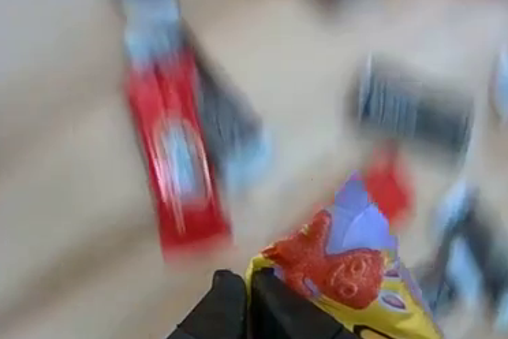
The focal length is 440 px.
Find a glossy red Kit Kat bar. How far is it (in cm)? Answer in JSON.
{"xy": [193, 222], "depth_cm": 22.2}
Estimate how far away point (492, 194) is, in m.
0.270
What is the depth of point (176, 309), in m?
0.228
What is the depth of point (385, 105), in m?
0.258
